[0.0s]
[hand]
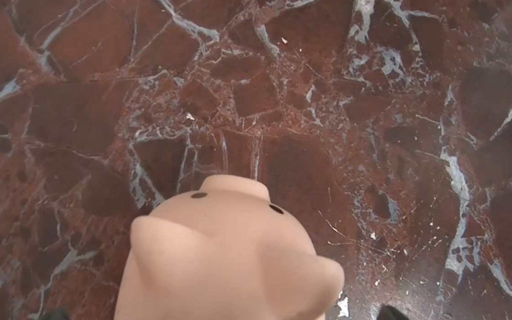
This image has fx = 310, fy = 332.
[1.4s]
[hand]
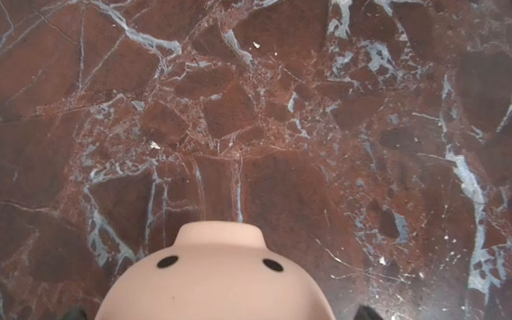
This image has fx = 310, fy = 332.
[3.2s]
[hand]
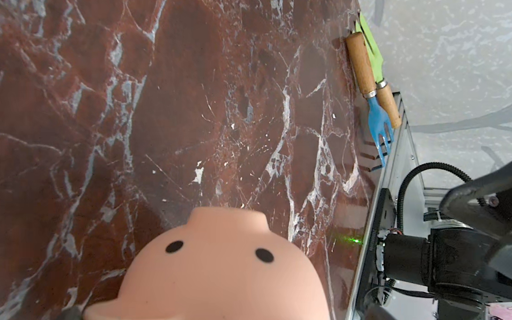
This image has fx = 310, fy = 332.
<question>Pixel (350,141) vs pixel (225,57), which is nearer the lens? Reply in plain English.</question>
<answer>Pixel (225,57) is closer.</answer>
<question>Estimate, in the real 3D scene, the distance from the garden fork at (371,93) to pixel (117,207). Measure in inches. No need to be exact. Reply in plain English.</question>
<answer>16 inches</answer>
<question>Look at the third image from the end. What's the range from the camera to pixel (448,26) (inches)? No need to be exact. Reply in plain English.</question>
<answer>Its depth is about 12 inches.</answer>
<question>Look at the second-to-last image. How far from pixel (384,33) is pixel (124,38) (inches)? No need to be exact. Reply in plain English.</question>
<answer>8 inches</answer>
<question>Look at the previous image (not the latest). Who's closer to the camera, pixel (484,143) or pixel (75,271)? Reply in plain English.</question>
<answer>Pixel (75,271) is closer to the camera.</answer>
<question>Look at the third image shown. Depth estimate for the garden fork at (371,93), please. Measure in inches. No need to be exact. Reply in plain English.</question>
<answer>It's 18 inches away.</answer>
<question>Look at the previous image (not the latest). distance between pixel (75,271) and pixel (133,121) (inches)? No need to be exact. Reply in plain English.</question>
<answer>~4 inches</answer>
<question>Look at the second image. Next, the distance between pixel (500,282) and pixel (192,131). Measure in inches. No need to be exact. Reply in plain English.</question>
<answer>8 inches or so.</answer>
